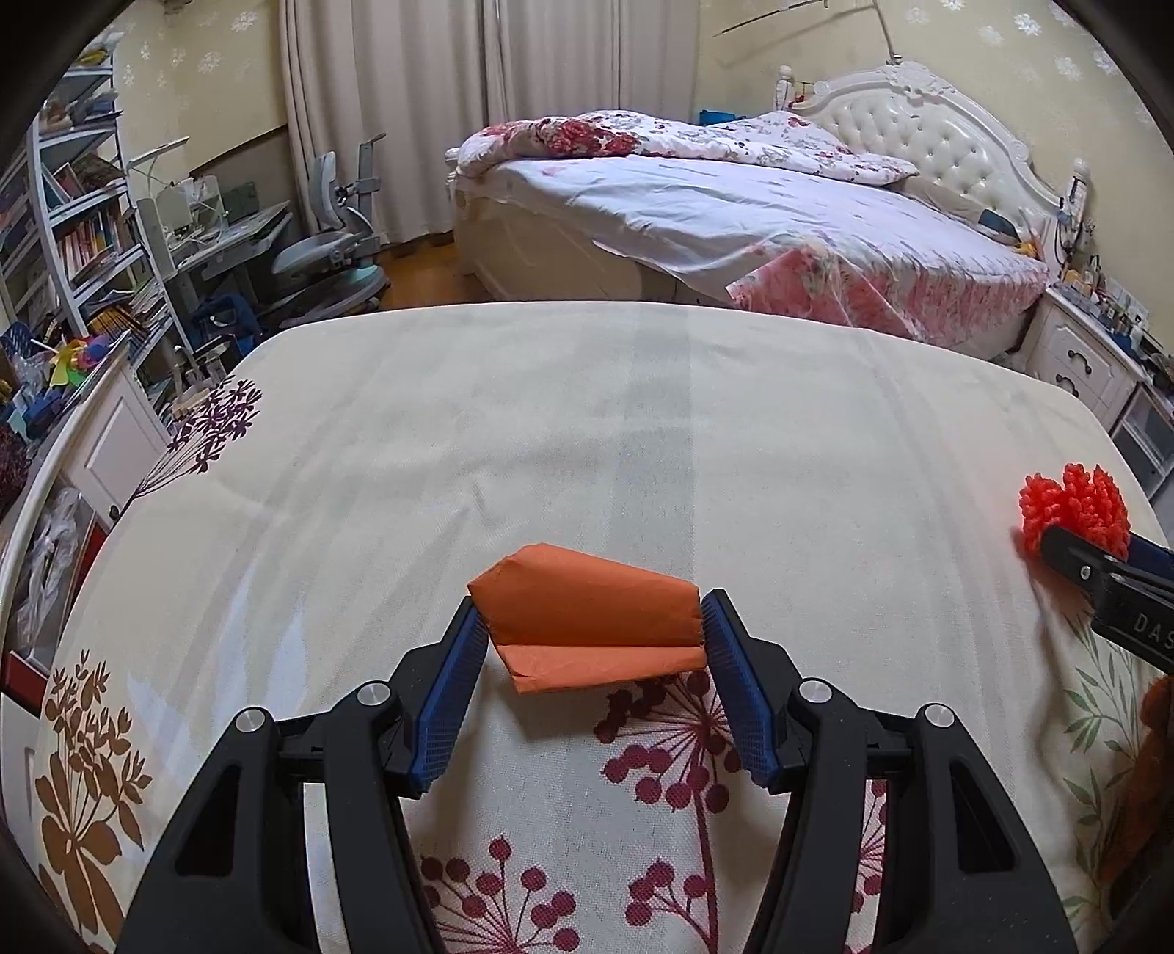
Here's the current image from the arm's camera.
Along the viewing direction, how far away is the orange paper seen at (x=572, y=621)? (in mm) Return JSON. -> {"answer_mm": 107}
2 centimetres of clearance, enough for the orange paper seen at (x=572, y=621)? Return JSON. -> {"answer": false}
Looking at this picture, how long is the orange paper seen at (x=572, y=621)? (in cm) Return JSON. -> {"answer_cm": 5.3}
